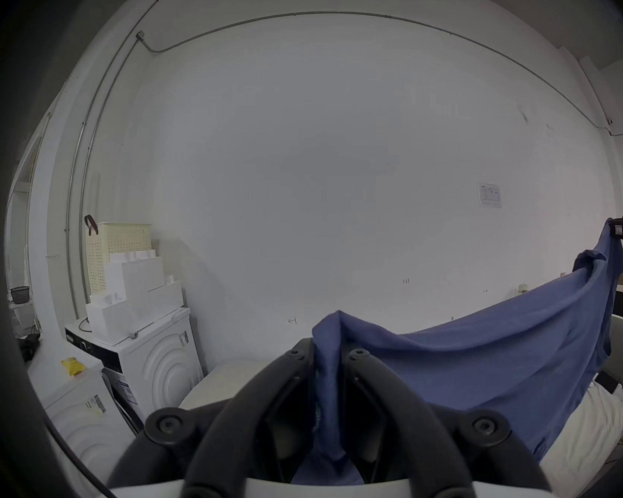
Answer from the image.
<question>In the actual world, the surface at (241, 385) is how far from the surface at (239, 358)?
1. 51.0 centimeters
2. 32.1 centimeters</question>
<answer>2.</answer>
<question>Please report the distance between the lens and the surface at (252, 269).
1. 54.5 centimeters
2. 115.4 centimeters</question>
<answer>2.</answer>
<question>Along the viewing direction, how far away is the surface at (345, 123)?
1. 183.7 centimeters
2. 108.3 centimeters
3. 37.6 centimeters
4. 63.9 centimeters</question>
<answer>2.</answer>
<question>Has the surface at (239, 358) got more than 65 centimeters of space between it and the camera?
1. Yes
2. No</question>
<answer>1.</answer>
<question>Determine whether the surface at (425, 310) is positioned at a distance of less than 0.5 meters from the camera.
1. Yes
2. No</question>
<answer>2.</answer>
